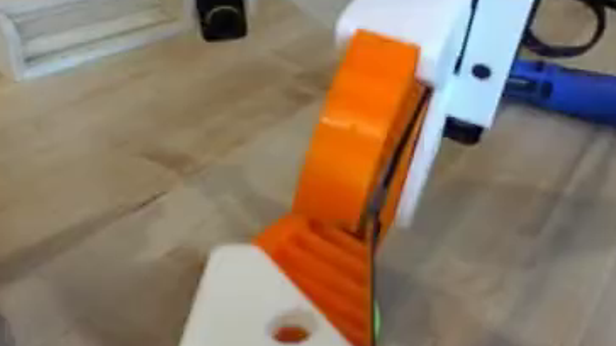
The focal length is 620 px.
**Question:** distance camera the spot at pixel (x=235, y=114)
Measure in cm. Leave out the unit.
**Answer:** 54.7

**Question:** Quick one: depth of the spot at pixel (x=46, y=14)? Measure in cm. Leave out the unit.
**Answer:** 56.3

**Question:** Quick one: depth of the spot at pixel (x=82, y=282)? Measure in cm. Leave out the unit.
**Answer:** 37.9

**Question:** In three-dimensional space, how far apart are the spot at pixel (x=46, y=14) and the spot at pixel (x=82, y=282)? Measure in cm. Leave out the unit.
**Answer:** 28.9

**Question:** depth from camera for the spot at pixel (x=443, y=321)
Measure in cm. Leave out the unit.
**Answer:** 37.4

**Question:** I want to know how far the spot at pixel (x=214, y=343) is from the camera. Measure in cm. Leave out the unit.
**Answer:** 10.6

